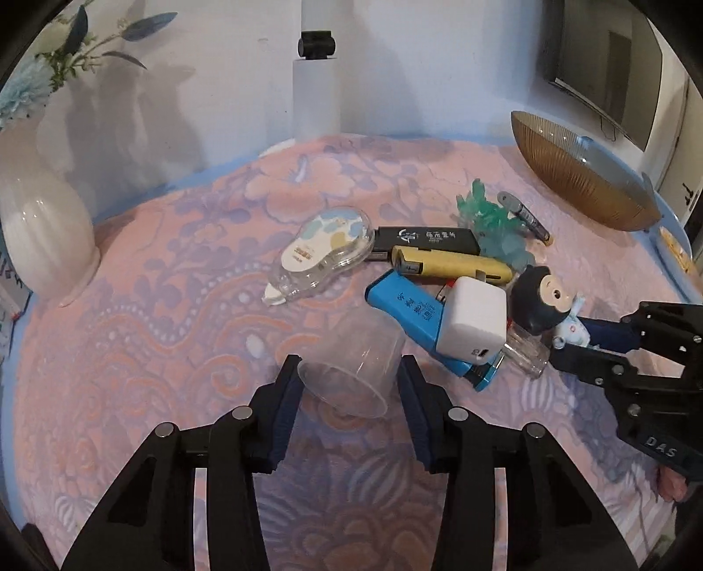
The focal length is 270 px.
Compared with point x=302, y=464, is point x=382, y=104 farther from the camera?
Yes.
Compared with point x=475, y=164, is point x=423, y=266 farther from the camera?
No.
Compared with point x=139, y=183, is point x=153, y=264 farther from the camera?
No.
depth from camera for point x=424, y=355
Approximately 0.131 meters.
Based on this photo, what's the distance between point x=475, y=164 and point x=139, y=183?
Approximately 0.425 meters.
